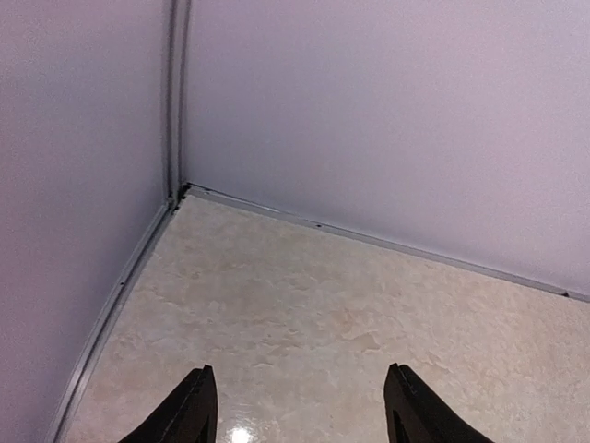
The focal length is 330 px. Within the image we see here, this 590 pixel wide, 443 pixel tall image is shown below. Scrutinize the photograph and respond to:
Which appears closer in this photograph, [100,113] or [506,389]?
[100,113]

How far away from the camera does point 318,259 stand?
0.516m

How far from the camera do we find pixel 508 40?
12.84 inches

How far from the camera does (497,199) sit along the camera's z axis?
0.502 metres

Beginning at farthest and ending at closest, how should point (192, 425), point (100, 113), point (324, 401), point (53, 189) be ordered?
point (324, 401)
point (100, 113)
point (53, 189)
point (192, 425)

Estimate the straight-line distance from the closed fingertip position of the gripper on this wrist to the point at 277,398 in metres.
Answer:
0.303

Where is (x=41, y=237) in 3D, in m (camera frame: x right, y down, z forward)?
(-0.253, 0.015, 0.256)

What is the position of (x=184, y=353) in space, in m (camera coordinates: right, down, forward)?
(-0.137, 0.162, 0.363)

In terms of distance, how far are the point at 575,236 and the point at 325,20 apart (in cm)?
64.8

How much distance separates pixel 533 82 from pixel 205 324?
572 mm

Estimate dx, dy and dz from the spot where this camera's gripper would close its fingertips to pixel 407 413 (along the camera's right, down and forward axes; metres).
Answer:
(0.029, 0.000, -0.021)

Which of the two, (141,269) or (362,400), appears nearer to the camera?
(362,400)

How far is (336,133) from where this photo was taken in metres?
0.478

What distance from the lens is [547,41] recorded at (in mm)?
307

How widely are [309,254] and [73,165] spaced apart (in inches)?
14.36

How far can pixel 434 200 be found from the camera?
0.529 meters

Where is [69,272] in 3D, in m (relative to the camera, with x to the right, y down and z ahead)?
(-0.268, 0.060, 0.319)

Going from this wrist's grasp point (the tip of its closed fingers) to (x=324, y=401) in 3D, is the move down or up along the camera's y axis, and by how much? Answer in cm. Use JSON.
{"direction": "down", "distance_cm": 16.9}

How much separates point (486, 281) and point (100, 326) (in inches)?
26.45

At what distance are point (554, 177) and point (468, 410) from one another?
41.3 cm

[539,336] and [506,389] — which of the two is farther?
[539,336]

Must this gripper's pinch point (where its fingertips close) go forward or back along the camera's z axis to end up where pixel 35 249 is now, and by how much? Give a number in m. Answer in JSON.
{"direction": "forward", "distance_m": 0.154}

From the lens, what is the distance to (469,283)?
0.552 m

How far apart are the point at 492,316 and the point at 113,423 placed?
2.010ft

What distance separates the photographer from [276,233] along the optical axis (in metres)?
0.536

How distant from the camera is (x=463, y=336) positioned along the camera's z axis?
1.524ft

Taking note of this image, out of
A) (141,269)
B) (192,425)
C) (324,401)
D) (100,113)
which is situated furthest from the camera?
(141,269)
